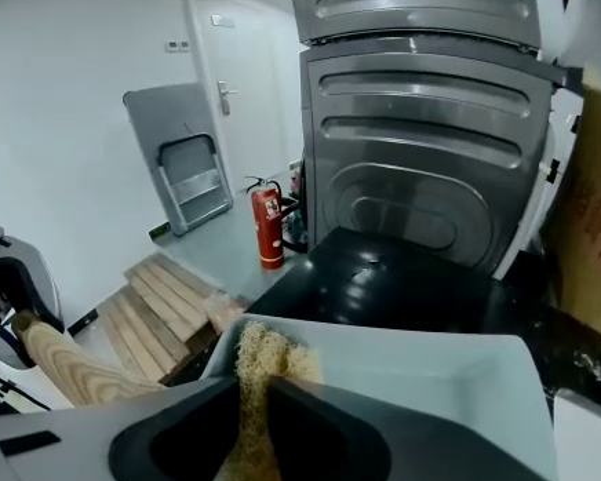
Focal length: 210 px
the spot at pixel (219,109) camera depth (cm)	182.6
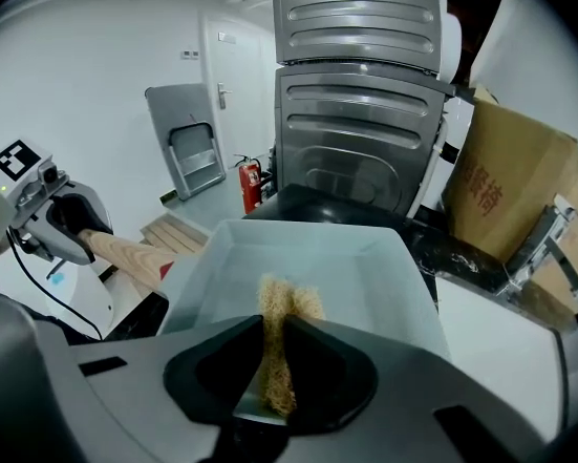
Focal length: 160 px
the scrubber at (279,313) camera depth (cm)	11.2
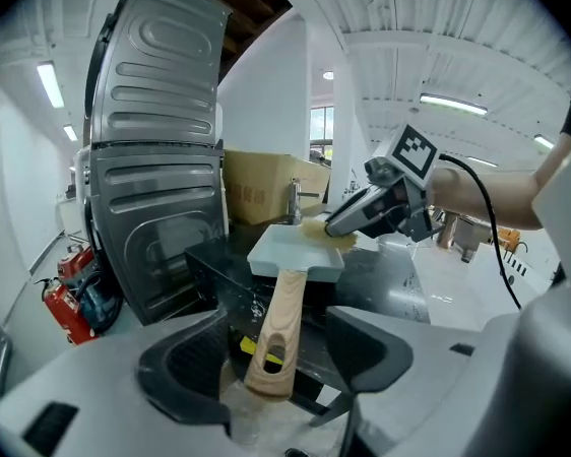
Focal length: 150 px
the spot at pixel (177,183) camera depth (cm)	50.1
